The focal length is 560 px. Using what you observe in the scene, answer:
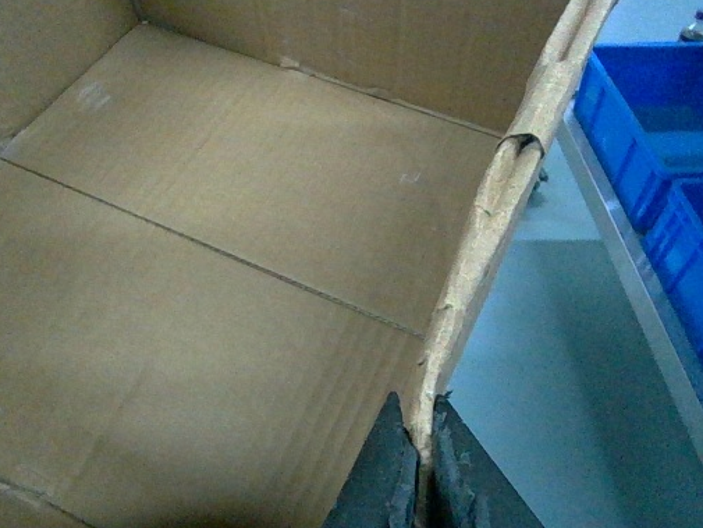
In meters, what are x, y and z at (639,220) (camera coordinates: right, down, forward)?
(0.551, -0.082, 1.063)

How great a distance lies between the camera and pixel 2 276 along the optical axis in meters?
0.31

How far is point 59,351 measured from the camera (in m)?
0.29

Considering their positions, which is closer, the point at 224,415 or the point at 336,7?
the point at 224,415

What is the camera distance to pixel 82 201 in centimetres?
33.5

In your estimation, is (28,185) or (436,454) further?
(28,185)

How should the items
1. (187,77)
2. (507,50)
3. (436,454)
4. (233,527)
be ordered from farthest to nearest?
(187,77) > (507,50) > (233,527) > (436,454)

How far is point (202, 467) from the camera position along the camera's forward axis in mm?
255

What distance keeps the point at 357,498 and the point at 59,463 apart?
0.24 meters

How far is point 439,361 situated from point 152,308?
0.776 feet

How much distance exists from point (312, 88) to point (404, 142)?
0.08 metres

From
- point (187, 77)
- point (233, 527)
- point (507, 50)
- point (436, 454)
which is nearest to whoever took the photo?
point (436, 454)

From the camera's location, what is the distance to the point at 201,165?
1.145 feet

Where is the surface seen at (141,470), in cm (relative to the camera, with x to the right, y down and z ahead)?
(-9.7, 9.5, 25.6)

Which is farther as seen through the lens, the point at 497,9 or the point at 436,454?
the point at 497,9

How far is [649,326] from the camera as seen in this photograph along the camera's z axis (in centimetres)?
96.1

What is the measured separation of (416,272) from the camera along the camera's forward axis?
1.009 ft

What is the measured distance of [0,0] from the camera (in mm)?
318

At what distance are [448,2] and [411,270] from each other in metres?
0.14

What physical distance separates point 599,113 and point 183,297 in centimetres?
116.5

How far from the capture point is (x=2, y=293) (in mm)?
304

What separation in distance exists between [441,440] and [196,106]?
34.0cm

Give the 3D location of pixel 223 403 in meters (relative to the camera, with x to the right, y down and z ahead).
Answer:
(-0.062, 0.068, 0.271)
